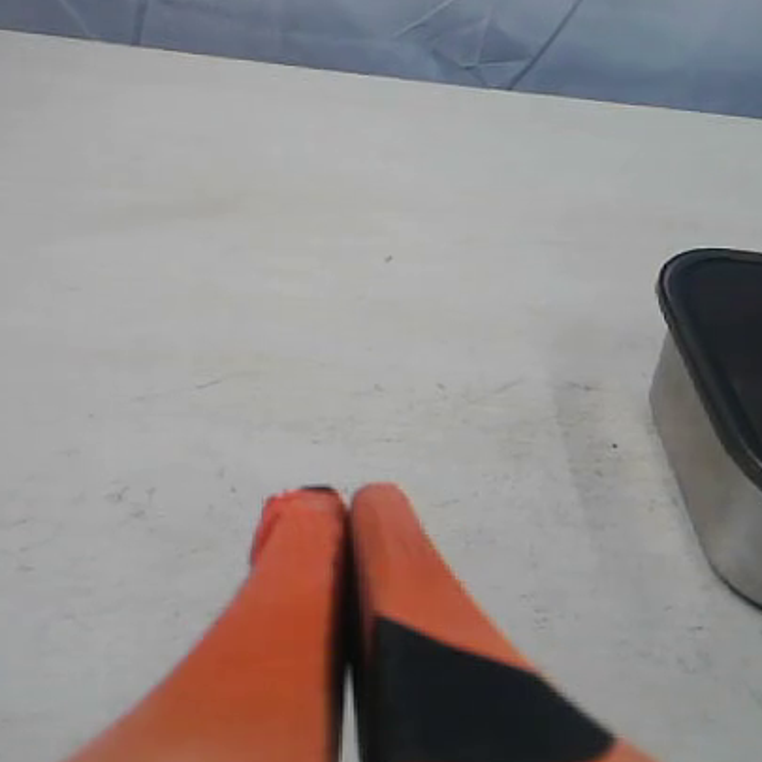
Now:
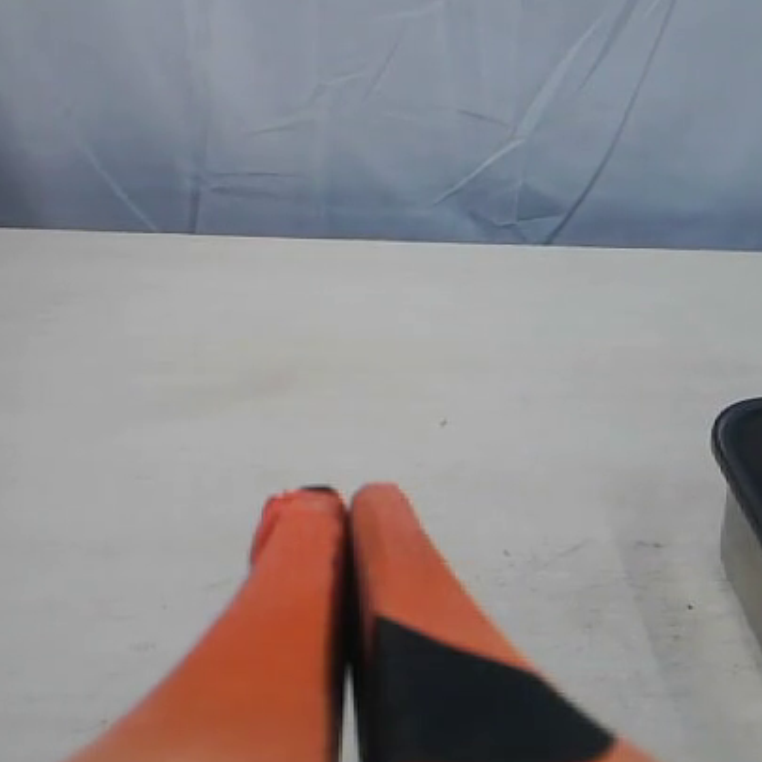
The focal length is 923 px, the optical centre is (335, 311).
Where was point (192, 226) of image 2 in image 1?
[137, 38]
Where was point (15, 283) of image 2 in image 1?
out of view
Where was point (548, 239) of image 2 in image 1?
[510, 85]
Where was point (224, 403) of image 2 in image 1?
[164, 222]
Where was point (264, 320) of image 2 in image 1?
[209, 142]
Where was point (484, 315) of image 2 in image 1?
[438, 155]
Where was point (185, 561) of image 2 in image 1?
[115, 374]
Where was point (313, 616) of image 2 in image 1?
on the gripper
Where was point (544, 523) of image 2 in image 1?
[481, 361]
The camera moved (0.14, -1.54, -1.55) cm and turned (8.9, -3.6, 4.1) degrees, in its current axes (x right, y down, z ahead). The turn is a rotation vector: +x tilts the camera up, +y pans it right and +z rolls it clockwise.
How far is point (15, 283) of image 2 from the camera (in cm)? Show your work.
Match in image 1: out of view, so can't triangulate
Depth ≈ 61.9 cm
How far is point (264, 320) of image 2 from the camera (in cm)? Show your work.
Match in image 1: (209, 142)
Lens distortion: small
Corrected for the turn = (209, 142) rotated by (-8.9, 3.6, -4.1) degrees = (263, 295)
Parallax in y = 295 - 320 = -25 px
Pixels from centre = 295 - 311 = -16 px
Depth = (focal length × move down - pixels from centre × move ahead) / parallax = (923 × (-1.54) - (-16) × (-1.55)) / (-25) = (-1421.42 - 24.8) / (-25) = -1446.22 / (-25) = 57.8 cm
